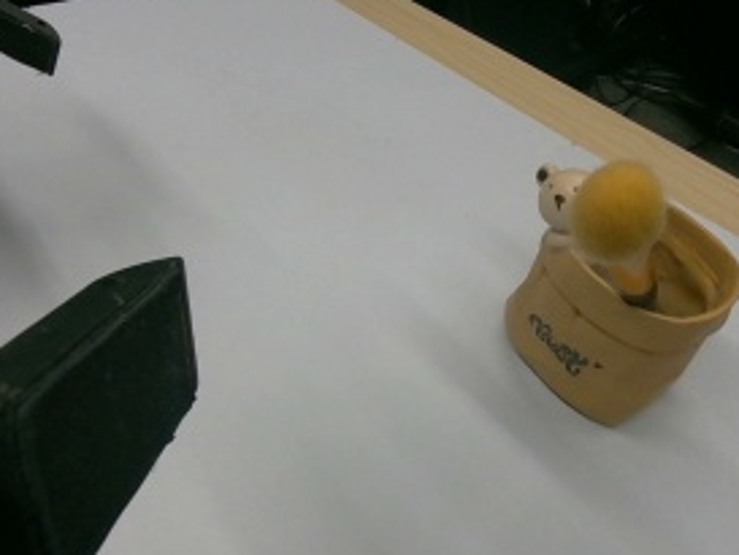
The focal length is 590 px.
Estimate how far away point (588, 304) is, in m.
0.23
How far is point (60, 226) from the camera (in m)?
0.32
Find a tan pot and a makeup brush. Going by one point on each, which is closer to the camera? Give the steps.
Tan pot: at (607, 350), depth ≈ 23.0 cm
Makeup brush: at (615, 220), depth ≈ 13.1 cm
Depths: 13.1 < 23.0
Closer to the camera: makeup brush
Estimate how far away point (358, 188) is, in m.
0.37
